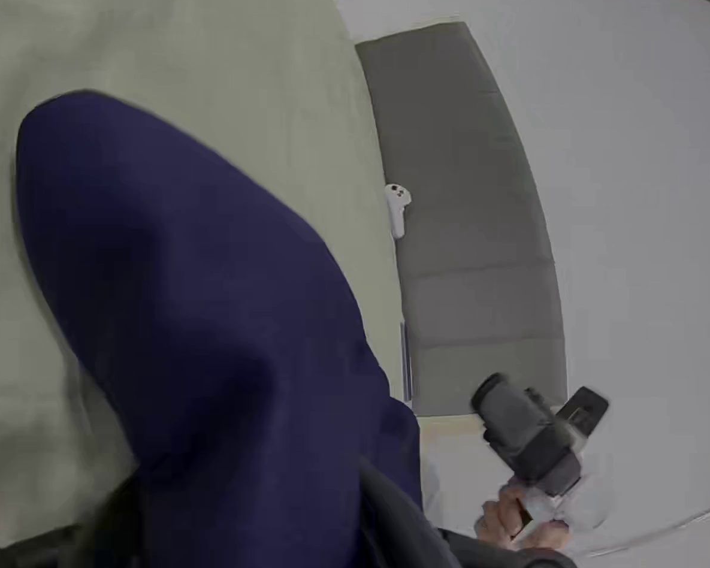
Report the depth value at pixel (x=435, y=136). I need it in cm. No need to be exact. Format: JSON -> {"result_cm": 84}
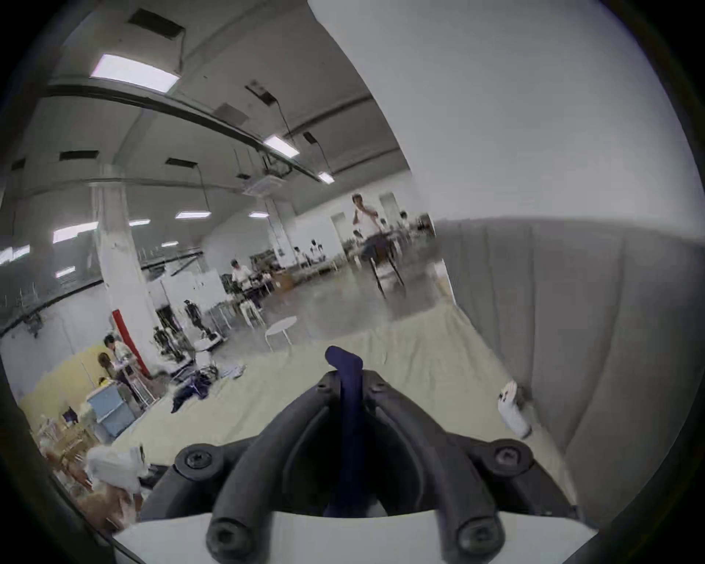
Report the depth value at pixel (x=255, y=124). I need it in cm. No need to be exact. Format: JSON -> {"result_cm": 473}
